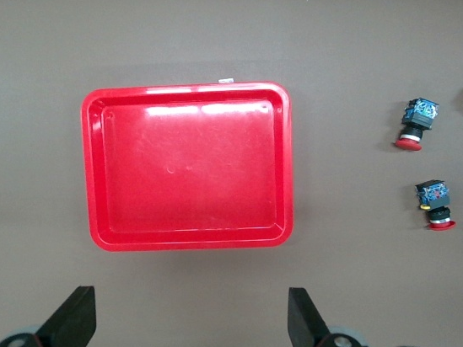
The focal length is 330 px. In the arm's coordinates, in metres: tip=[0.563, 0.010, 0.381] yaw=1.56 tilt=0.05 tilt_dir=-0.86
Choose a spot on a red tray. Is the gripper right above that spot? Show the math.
Red tray: pixel (191, 168)
Spot straight below the gripper: (216, 179)
Gap right in the image ≈ -0.042 m
Gap up in the image ≈ 0.021 m
Image right, in the arm's axes = (cos(yaw), sin(yaw)) = (cos(1.56), sin(1.56)) = (0.011, 1.000)
Image up, in the arm's axes = (-sin(yaw), cos(yaw)) = (-1.000, 0.011)
Move = gap right × image right + gap up × image up = -0.042 × (0.011, 1.000) + 0.021 × (-1.000, 0.011) = (-0.021, -0.042) m
Goal = tip + move = (0.563, 0.010) + (-0.021, -0.042) = (0.542, -0.032) m
Length of the move = √((-0.021)² + (-0.042)²) = 0.047 m
Lined up (within 0.02 m)? 0.047 ≥ 0.02, so no
